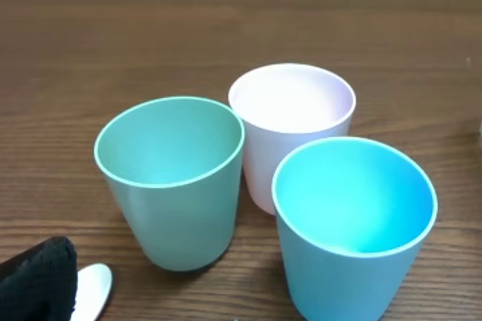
If a plan requires the teal cup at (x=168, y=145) to be right of the gripper in the camera view, is that requirement met?
[1] yes
[2] no
[2]
If you had to nudge the teal cup out of the gripper's reach, which direction, right or left, in the camera frame would you nudge it?
[1] left
[2] right
[1]
